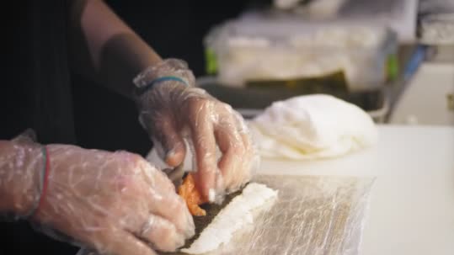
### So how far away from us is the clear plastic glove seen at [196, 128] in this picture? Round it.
Looking through the camera, the clear plastic glove seen at [196, 128] is about 101 centimetres away.

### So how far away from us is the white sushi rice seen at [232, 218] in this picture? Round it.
Looking through the camera, the white sushi rice seen at [232, 218] is about 97 centimetres away.

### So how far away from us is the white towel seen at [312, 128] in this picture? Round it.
Looking through the camera, the white towel seen at [312, 128] is about 111 centimetres away.

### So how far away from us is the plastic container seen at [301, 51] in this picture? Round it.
Looking through the camera, the plastic container seen at [301, 51] is about 141 centimetres away.

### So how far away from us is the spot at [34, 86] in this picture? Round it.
Looking through the camera, the spot at [34, 86] is about 103 centimetres away.

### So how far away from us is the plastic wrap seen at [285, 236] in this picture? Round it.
Looking through the camera, the plastic wrap seen at [285, 236] is about 95 centimetres away.

